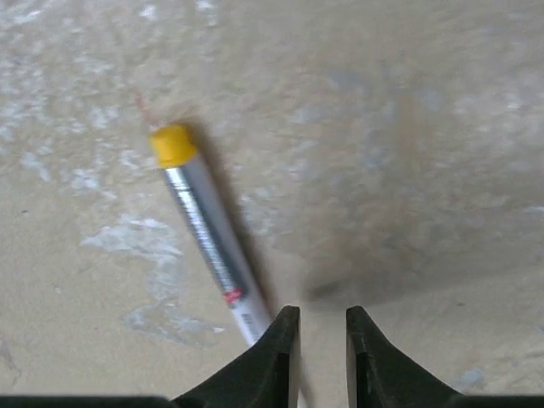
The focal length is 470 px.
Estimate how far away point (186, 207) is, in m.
0.130
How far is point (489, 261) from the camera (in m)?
0.139
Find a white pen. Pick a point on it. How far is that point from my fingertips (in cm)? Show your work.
Where the fingertips would meet: at (322, 316), depth ≈ 15.0 cm
White pen: at (186, 173), depth ≈ 12.3 cm
Ahead = object depth - fingertip depth = 12.3 - 15.0 = -2.7 cm
Right of the fingertips ≈ -3.6 cm
Down from the fingertips ≈ -4.0 cm
Total distance = √(ahead² + right² + down²) = √((-2.7)² + (-3.6)² + (-4.0)²) = 6.0 cm
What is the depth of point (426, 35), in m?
0.101
